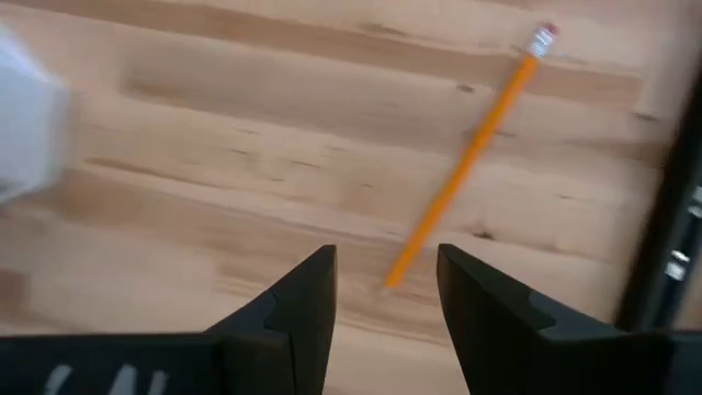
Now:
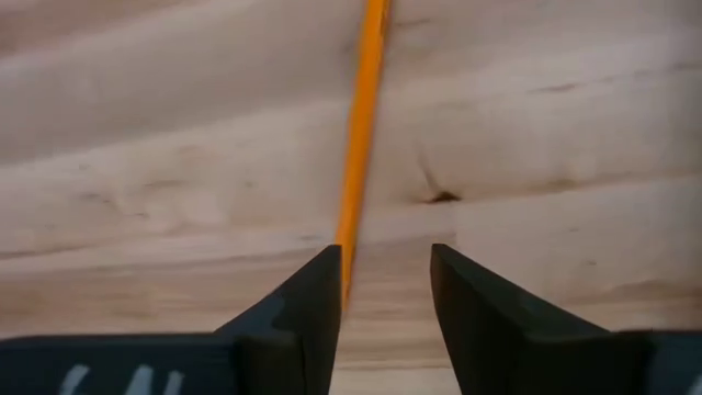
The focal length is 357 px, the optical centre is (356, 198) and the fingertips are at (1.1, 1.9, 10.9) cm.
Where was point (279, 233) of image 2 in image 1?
[373, 223]
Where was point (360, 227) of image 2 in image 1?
[426, 237]
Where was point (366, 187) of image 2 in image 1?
[441, 213]
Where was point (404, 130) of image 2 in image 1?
[478, 189]
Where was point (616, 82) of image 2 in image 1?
[590, 204]
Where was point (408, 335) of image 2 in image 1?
[426, 316]
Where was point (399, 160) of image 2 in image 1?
[468, 205]
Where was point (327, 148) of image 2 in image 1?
[427, 182]
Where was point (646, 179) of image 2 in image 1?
[590, 259]
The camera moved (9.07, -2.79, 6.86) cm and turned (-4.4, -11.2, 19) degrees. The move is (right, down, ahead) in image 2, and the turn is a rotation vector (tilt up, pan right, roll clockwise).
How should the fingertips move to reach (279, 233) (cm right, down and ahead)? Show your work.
In image 1: (373, 223)
Lens distortion: small
Without the rotation = (373, 223) rotated by (4.4, 11.2, -19) degrees = (446, 177)
Disparity in x = 446 - 279 = 167 px
Pixels from centre = 446 - 356 = 90 px
Depth = (focal length * move right - pixels from centre * move ahead) / disparity = (357 * 9.07 - 90 * 6.86) / 167 = (3237.99 - 617.4) / 167 = 2620.59 / 167 = 15.7 cm
Right of the camera = (x - centre x) * depth / focal length = (279 - 356) * 15.7 / 357 = -3.4 cm
Down from the camera = (y - centre y) * depth / focal length = (233 - 198) * 15.7 / 357 = 1.5 cm
Offset = (right, down, depth) - fingertips = (-3.4, 1.5, 15.7) - (1.1, 1.9, 10.9) = (-4.5, -0.4, 4.8) cm
Is that point where the fingertips would close? no
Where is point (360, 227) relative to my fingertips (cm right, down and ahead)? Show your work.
In image 1: (426, 237)
Lens distortion: small
Without the rotation = (426, 237) rotated by (4.4, 11.2, -19) degrees = (506, 173)
Disparity in x = 506 - 360 = 146 px
Pixels from centre = 506 - 356 = 150 px
Depth = (focal length * move right - pixels from centre * move ahead) / disparity = (357 * 9.07 - 150 * 6.86) / 146 = (3237.99 - 1029) / 146 = 2208.99 / 146 = 15.1 cm
Right of the camera = (x - centre x) * depth / focal length = (360 - 356) * 15.1 / 357 = 0.2 cm
Down from the camera = (y - centre y) * depth / focal length = (227 - 198) * 15.1 / 357 = 1.2 cm
Offset = (right, down, depth) - fingertips = (0.2, 1.2, 15.1) - (1.1, 1.9, 10.9) = (-0.9, -0.7, 4.2) cm
Is that point where the fingertips would close? no
